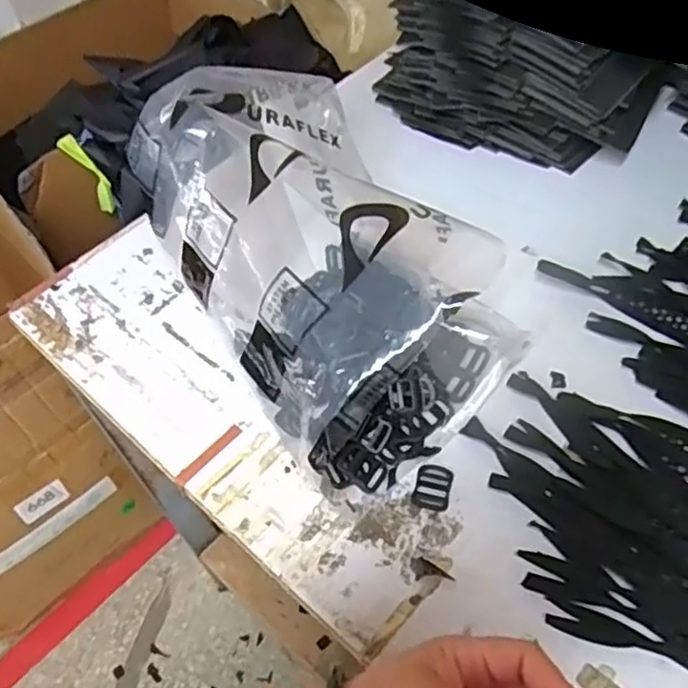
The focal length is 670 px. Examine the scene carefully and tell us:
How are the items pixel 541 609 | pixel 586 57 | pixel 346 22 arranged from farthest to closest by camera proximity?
pixel 346 22
pixel 586 57
pixel 541 609

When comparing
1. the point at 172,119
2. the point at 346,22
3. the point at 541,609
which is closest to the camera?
the point at 541,609

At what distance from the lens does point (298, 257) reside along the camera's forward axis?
24.17 inches

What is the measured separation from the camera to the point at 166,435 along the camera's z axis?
0.537 metres

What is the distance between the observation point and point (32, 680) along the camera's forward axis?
1118 mm

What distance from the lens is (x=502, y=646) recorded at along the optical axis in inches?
13.20

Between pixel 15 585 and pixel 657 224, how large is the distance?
1.037m

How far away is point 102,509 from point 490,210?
0.793 m

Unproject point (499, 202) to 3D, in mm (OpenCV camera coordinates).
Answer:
(154, -140, 662)

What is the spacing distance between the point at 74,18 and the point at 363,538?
4.078ft

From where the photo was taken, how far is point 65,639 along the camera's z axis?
1152mm

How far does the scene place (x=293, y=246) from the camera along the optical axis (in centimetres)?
60.9

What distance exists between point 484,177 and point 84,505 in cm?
78.1

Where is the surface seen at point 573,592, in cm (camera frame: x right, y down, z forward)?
(15.0, 16.2, 43.8)

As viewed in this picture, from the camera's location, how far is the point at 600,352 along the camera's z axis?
1.806 ft

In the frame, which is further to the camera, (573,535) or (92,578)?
(92,578)

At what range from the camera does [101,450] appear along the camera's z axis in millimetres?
1014

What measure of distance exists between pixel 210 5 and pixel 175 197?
3.066ft

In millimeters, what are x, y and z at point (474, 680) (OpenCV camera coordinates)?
(64, 167, 332)

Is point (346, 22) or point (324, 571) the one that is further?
point (346, 22)

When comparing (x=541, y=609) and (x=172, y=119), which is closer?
(x=541, y=609)

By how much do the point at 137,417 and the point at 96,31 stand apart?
1.105 m

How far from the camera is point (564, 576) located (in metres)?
0.445
